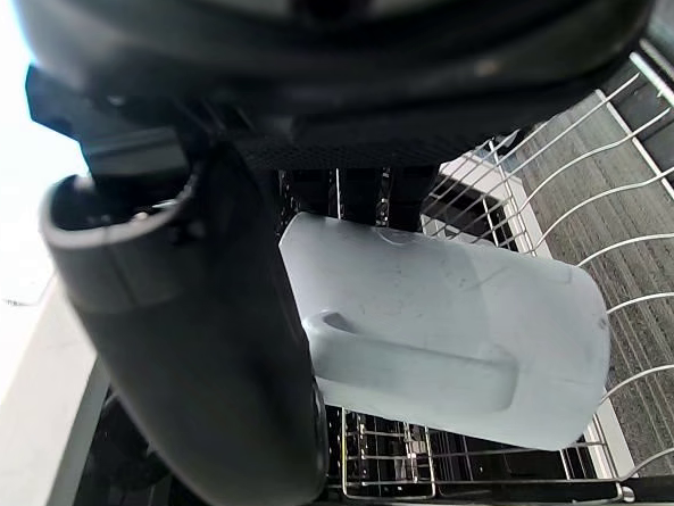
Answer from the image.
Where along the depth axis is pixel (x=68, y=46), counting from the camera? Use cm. 4 cm
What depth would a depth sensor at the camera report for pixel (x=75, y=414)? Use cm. 20 cm
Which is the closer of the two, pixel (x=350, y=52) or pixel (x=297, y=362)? Pixel (x=350, y=52)
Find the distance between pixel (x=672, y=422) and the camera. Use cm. 52 cm
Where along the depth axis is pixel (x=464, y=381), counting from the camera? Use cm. 9 cm
